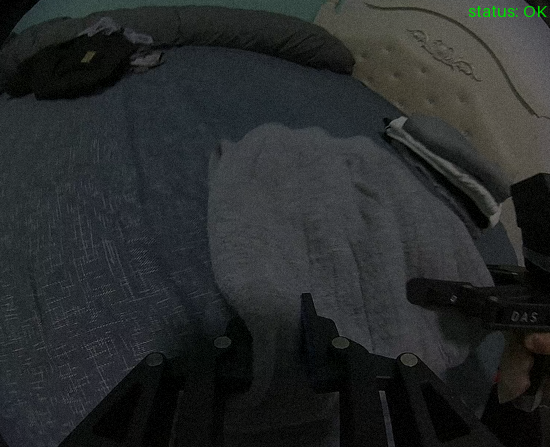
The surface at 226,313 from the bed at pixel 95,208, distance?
14.3 centimetres
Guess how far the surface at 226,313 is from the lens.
15.1 centimetres
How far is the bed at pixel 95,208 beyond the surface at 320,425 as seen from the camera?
5.9 centimetres
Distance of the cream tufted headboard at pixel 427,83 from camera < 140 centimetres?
yes
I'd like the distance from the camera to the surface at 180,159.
22.2 centimetres
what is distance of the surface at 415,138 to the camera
44.7 centimetres
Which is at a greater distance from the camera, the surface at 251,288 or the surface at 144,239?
the surface at 144,239
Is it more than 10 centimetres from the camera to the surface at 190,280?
yes
